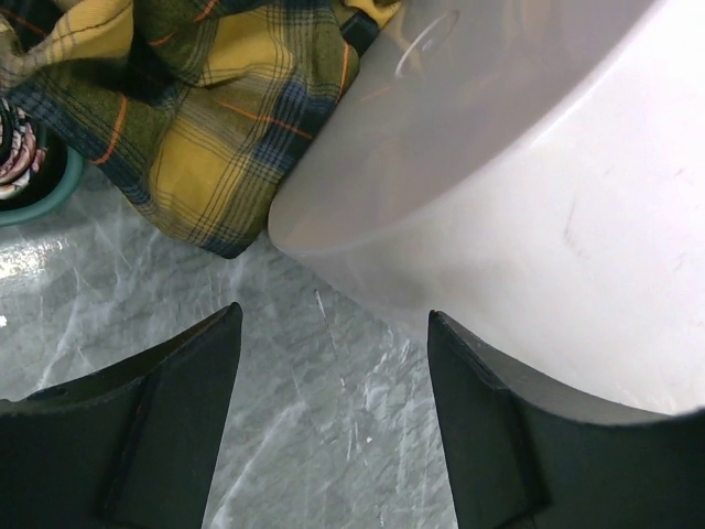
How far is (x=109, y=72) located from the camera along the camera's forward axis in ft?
0.56

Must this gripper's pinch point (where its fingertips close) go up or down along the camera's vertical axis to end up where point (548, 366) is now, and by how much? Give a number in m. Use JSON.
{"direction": "down", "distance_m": 0.019}

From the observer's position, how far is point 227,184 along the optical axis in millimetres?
245

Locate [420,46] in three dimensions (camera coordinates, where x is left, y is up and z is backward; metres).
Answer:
(-0.032, 0.102, -0.199)

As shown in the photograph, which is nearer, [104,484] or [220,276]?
[104,484]

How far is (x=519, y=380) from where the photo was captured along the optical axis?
0.280ft

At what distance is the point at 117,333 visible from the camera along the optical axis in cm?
24.9

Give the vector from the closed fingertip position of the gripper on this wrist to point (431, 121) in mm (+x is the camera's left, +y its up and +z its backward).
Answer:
(-34, 69, -4)

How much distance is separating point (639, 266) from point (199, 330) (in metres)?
0.13

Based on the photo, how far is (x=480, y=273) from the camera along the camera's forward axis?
0.458 ft

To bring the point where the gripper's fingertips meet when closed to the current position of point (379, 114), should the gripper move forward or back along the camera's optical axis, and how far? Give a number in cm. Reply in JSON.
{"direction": "forward", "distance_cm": 4.7}

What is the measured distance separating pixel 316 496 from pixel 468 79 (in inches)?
11.77

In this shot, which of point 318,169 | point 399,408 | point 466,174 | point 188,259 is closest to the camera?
point 466,174

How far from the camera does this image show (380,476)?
35.0cm

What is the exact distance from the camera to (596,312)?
5.38 inches

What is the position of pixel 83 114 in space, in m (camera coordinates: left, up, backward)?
(0.098, 0.056, -0.156)

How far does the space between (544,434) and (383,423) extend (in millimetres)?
308

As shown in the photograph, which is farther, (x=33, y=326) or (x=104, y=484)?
(x=33, y=326)

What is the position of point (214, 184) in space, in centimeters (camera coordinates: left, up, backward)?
(7.7, 4.6, -24.1)

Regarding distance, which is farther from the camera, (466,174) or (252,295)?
(252,295)

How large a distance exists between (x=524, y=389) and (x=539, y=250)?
6.1cm

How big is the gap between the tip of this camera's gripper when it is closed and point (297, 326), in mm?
165

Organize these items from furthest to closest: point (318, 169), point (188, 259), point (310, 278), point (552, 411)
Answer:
1. point (310, 278)
2. point (188, 259)
3. point (318, 169)
4. point (552, 411)

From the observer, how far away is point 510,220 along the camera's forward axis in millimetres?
124

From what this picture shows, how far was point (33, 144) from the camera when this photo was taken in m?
0.17

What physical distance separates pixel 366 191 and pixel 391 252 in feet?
0.10

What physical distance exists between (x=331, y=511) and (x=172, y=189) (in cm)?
26.1
